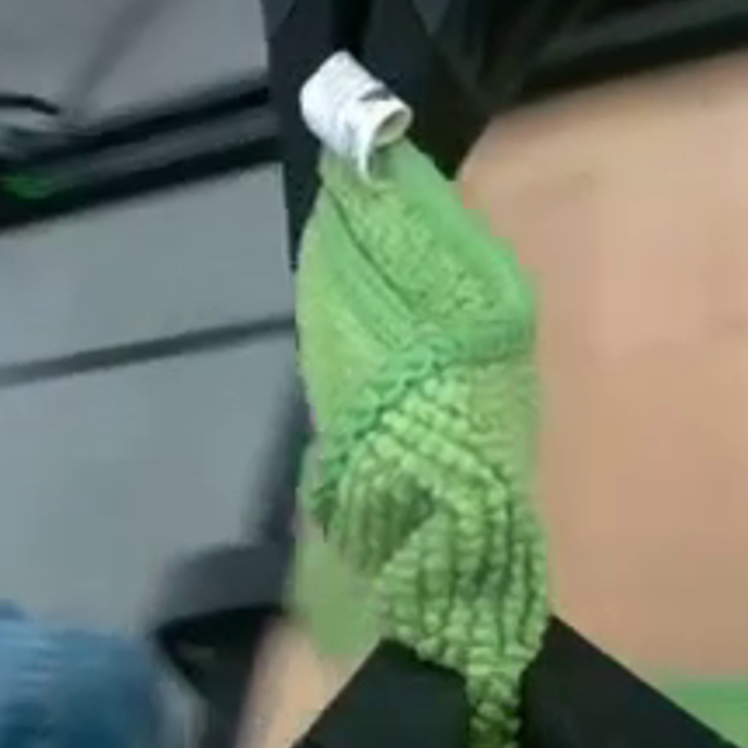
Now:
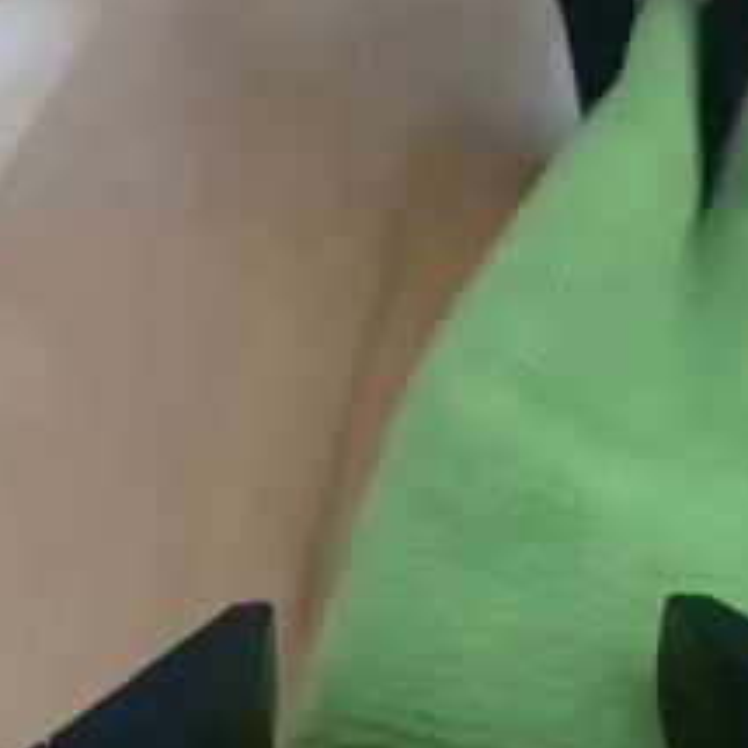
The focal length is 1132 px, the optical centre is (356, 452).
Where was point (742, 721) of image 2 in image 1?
on the gripper
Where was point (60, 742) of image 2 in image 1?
on the gripper
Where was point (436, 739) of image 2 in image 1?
out of view
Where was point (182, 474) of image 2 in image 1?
out of view
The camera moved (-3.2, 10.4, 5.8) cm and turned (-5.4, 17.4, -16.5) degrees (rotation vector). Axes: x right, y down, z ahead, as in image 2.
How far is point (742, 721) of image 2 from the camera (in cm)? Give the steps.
Match in image 1: it moves with the camera, so can't triangulate
Depth ≈ 8.7 cm
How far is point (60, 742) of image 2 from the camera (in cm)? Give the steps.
Match in image 1: it moves with the camera, so can't triangulate
Depth ≈ 7.5 cm
